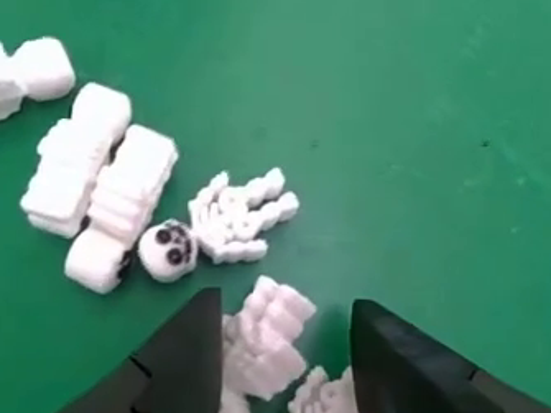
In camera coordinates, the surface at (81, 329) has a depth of 10 cm.
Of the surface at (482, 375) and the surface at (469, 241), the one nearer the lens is the surface at (482, 375).
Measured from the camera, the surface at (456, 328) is 11 cm away.
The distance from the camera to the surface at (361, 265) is 11 cm.
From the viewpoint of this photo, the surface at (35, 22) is 11 cm away.
